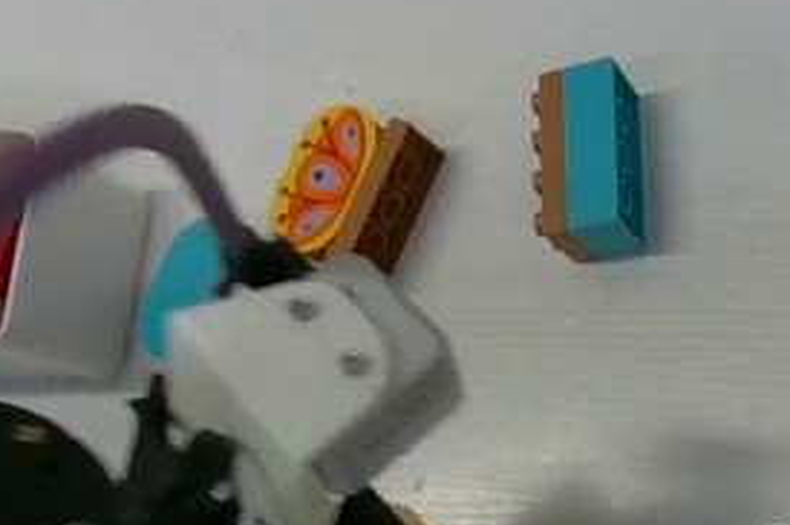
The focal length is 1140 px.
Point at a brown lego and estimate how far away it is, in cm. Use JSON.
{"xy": [382, 217], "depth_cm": 44.6}
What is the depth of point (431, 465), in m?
0.438
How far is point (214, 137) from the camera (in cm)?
52.5
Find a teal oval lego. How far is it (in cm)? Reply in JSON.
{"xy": [191, 275], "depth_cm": 47.0}
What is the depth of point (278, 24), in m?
0.521
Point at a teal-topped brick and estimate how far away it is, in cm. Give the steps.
Pixel: (606, 220)
Edge pixels: (601, 59), (606, 258)
Apparent size = sqrt((606 - 601)^2 + (258 - 59)^2) = 199 px
Actual size: about 7.0 cm
Depth = focal length * actual size / apparent size = 1140 * 7.0 / 199 = 40.1 cm
